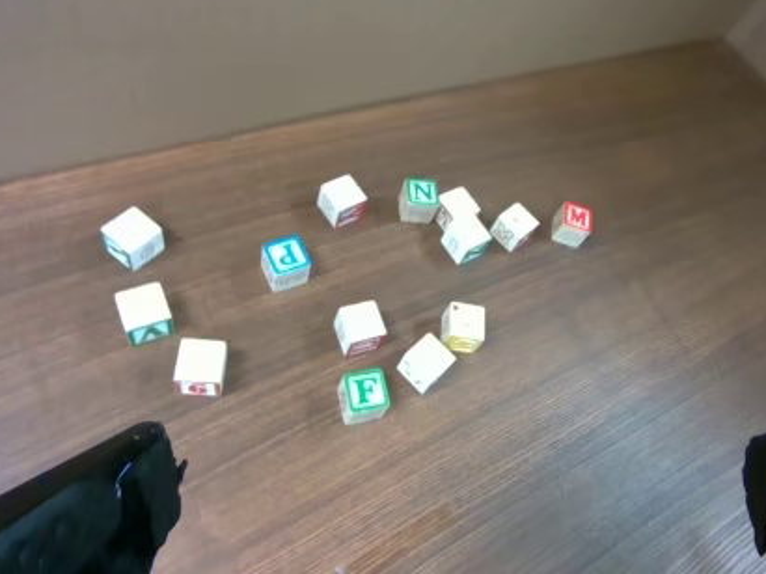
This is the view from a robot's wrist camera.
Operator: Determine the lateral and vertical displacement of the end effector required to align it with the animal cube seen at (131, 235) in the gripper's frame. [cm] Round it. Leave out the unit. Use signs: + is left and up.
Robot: 25, -12
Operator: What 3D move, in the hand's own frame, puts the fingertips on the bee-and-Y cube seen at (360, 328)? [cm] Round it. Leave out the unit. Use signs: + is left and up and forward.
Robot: 9, -19, 31
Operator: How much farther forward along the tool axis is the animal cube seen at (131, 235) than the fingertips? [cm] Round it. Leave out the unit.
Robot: 33
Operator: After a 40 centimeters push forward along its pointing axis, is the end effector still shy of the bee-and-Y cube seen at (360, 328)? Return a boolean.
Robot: False
